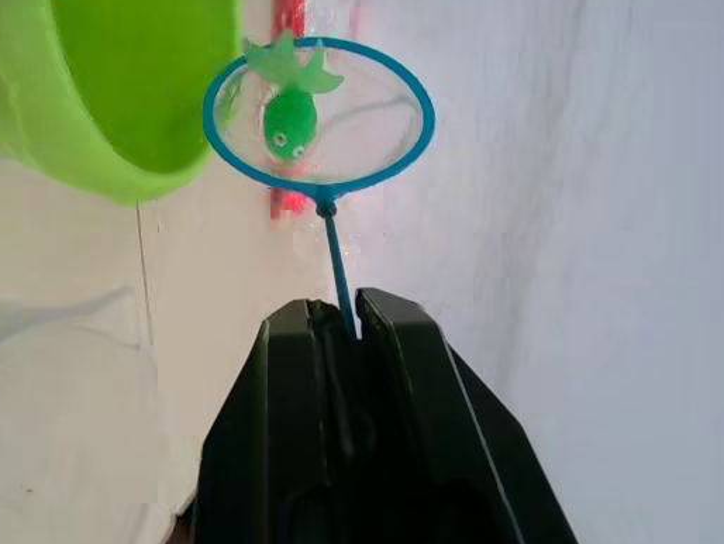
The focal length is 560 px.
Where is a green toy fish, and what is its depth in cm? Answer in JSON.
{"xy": [290, 120], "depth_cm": 17.2}
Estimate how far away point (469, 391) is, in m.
0.065
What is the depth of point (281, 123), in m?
0.169
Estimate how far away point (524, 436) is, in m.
0.063
